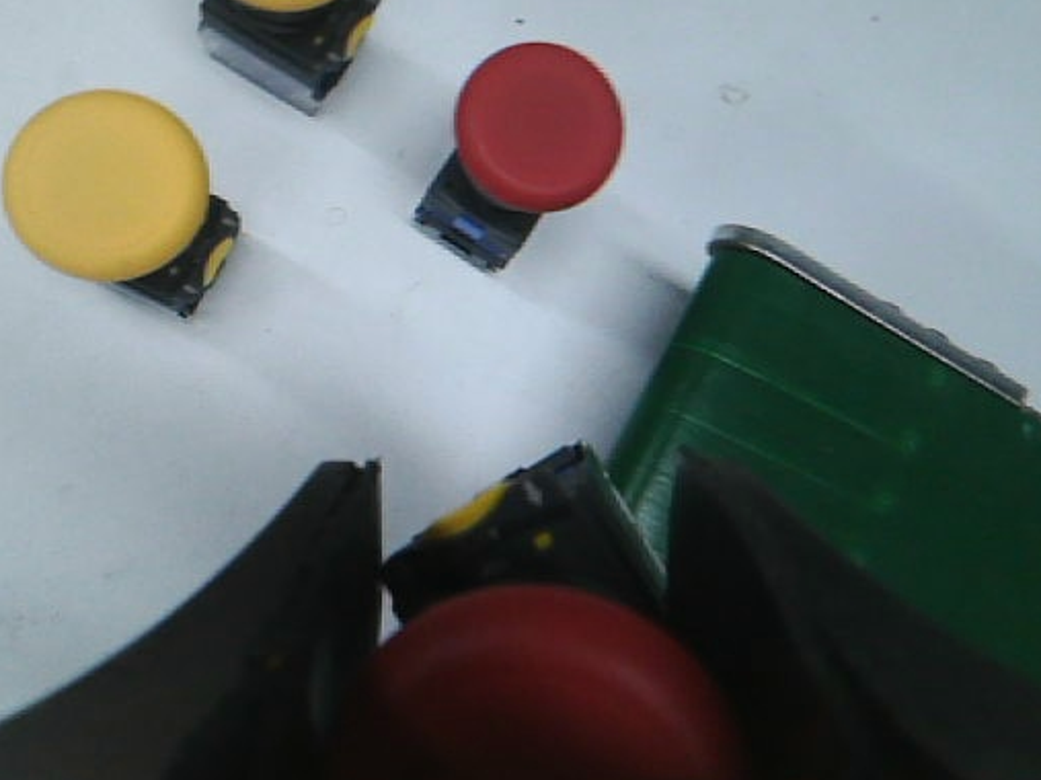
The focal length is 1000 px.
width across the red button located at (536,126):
3.7 cm
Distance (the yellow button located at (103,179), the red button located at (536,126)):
8.9 cm
